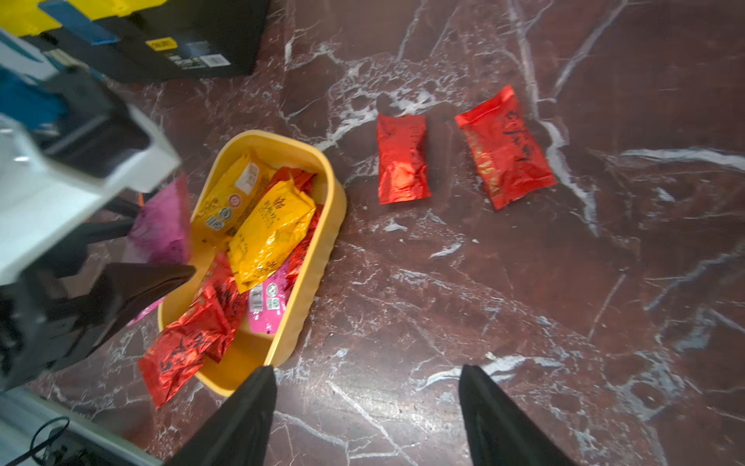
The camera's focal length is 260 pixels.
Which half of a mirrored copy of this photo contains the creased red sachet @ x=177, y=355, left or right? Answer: right
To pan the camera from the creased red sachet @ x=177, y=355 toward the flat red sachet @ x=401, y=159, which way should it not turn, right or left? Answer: left
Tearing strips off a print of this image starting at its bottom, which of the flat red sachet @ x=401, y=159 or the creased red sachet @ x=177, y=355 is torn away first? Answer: the creased red sachet
